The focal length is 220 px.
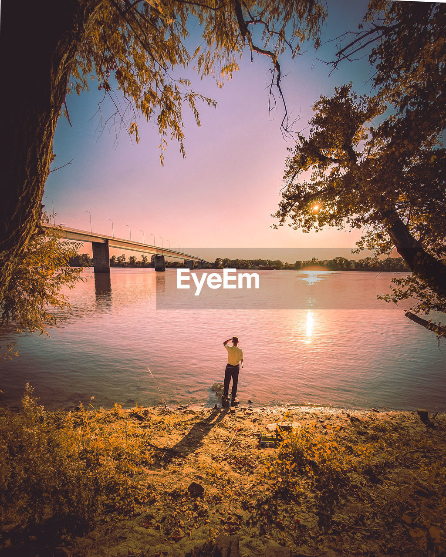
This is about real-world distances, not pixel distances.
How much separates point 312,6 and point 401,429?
36.6ft

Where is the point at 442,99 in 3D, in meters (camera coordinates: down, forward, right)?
(-3.43, 4.19, 4.20)

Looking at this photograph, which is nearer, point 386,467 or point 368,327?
point 386,467

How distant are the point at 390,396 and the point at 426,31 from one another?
12.5 m

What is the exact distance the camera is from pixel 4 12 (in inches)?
91.2

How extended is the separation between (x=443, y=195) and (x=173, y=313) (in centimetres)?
2749

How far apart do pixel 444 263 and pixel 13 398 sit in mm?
16043

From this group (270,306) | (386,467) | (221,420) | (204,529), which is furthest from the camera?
(270,306)

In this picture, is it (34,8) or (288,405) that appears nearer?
(34,8)

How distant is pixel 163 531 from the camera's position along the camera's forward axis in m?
3.24

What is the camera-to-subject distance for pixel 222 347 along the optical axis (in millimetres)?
16562

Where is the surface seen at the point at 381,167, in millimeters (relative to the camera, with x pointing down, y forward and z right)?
(-2710, 5355, 3871)

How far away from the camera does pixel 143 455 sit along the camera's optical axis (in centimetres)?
486

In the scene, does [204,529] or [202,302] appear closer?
[204,529]

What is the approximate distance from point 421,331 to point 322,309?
43.5ft

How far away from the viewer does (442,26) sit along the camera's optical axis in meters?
4.08

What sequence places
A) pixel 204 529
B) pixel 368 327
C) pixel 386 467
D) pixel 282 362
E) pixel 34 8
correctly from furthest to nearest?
pixel 368 327 > pixel 282 362 > pixel 386 467 > pixel 204 529 > pixel 34 8

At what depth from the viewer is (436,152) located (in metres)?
5.19

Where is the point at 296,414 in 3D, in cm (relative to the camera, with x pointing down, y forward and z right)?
(497, 800, 270)

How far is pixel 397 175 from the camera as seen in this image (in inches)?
209

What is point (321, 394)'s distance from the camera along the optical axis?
33.5 feet

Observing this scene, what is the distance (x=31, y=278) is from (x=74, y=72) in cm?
711

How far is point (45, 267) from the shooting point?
8758 millimetres
